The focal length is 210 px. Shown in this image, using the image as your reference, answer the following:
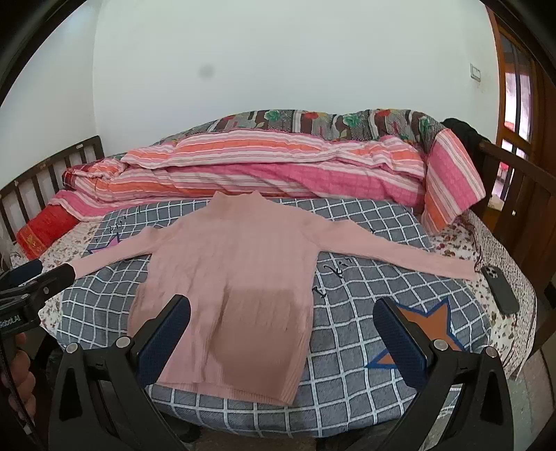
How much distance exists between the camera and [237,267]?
399mm

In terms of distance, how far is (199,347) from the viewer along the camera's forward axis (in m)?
0.262

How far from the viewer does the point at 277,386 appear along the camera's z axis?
0.231m

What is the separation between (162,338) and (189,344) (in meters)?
0.238

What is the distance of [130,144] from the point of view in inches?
36.13

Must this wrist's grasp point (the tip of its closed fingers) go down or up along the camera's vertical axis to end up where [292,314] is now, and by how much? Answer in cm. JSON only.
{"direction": "down", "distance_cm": 7.8}

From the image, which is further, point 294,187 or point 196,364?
point 294,187

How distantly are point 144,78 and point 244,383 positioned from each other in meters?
1.302

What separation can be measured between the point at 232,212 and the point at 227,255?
0.567 feet

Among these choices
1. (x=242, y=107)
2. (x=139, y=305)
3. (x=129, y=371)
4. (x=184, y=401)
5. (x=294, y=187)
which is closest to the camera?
(x=129, y=371)

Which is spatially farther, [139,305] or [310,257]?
[310,257]

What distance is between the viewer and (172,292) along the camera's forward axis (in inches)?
13.34

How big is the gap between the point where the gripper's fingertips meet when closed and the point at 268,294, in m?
0.217

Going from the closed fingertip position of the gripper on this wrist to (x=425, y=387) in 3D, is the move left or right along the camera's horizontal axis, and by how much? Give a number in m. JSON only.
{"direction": "right", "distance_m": 0.043}

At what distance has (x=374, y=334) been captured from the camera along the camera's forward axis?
0.905ft

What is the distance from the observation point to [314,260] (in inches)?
16.39

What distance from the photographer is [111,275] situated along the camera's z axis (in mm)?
380

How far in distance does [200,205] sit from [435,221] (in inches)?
26.31

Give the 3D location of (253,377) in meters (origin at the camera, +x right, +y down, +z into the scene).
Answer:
(-0.039, 0.191, 0.242)

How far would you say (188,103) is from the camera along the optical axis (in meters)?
0.749

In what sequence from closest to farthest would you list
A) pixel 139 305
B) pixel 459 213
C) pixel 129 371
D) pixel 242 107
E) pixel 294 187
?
1. pixel 129 371
2. pixel 139 305
3. pixel 459 213
4. pixel 294 187
5. pixel 242 107

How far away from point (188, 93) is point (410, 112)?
887 millimetres

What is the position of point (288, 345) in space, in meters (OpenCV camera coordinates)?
(0.009, 0.150, 0.268)

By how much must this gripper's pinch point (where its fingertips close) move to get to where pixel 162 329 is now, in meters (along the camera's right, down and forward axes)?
(-0.052, 0.003, -0.054)

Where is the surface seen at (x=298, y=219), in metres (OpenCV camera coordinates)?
(0.042, -0.044, 0.544)

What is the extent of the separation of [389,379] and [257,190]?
55.1cm

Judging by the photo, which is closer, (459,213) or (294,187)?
(459,213)
